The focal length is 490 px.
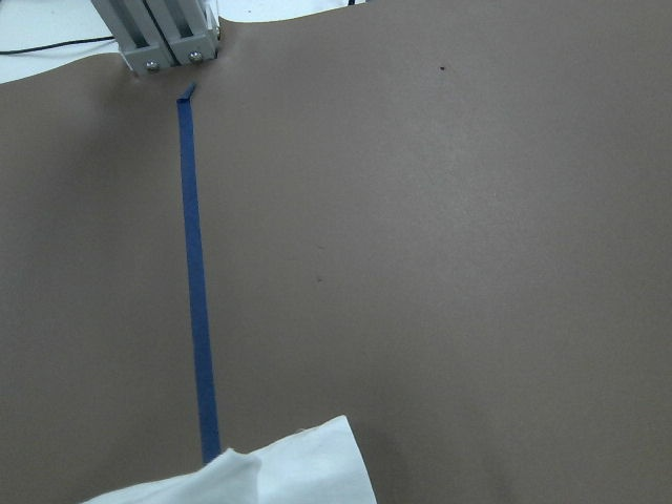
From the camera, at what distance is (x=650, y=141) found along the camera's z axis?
1.001 ft

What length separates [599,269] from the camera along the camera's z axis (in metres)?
0.276

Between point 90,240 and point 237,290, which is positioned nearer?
point 237,290

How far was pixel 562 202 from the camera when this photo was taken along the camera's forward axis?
0.967 feet

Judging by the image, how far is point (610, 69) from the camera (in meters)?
0.329

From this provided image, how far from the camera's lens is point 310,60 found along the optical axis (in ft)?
1.173

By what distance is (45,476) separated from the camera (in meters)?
0.261

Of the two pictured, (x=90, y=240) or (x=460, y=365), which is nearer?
(x=460, y=365)

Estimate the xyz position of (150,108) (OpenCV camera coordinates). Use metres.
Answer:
(-0.136, -0.103, 0.354)

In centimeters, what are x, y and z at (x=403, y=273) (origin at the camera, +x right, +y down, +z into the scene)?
(3.9, 1.4, 28.7)

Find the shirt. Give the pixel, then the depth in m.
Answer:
[273, 473], 0.249 m

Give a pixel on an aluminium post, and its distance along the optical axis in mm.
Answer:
(158, 32), 331 mm

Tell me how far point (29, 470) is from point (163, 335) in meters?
0.099

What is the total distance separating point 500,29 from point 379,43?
0.288 feet

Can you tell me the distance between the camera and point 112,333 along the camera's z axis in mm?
290

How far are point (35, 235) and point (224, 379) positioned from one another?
0.168 meters

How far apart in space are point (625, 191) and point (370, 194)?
0.506ft

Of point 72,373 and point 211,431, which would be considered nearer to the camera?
point 211,431

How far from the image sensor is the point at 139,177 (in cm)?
33.2
